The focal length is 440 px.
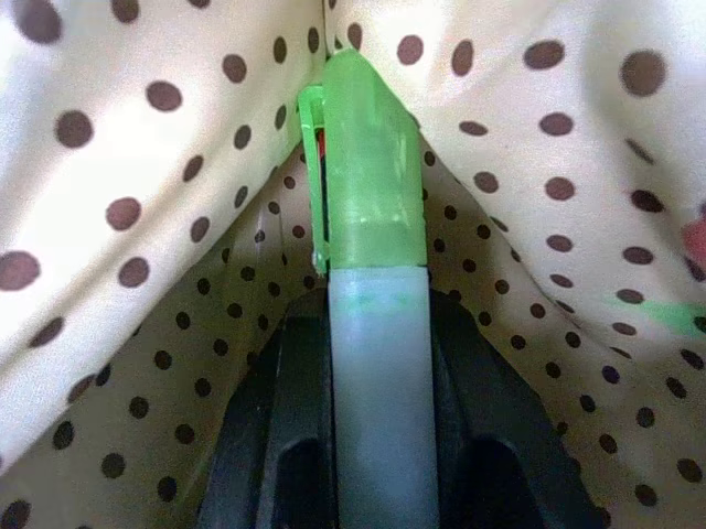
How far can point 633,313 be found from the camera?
0.082 m

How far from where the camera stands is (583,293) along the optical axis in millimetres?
85

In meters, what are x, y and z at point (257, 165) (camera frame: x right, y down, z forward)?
(-0.018, -0.019, 0.086)

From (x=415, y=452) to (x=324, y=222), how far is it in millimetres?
41

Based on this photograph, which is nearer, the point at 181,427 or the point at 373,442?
the point at 373,442

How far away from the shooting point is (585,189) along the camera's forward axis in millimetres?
67

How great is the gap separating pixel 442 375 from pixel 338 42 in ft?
0.207

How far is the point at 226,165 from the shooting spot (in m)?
0.077

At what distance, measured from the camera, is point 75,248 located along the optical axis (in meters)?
0.061

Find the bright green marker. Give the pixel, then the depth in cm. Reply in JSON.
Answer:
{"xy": [368, 208], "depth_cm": 7.1}

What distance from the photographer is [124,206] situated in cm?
6.3

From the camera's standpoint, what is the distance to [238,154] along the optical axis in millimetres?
79

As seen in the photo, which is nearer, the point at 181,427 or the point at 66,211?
the point at 66,211

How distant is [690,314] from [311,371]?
0.066 metres

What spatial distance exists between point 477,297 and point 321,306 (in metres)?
0.049

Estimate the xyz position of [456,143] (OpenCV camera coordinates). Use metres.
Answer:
(0.019, -0.021, 0.076)

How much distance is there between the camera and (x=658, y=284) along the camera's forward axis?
2.88 inches

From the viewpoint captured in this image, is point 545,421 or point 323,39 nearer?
point 545,421
